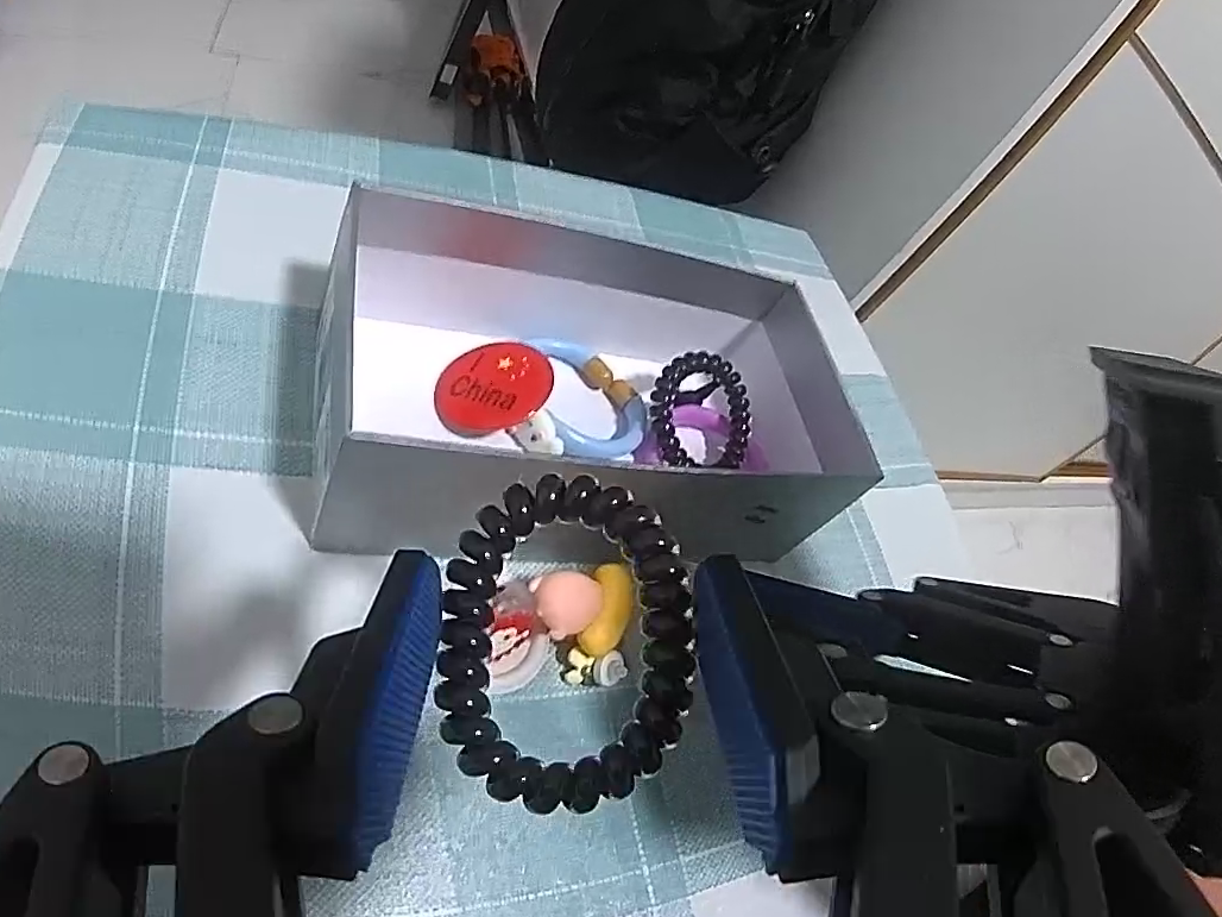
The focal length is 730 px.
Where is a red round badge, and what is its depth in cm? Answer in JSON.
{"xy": [489, 388], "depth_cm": 25.4}
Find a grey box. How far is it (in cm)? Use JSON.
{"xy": [429, 281], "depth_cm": 25.8}
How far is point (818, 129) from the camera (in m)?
0.567
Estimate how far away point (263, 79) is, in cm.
100.5
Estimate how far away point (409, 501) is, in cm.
19.1
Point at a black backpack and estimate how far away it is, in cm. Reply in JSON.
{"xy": [706, 18], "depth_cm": 47.4}
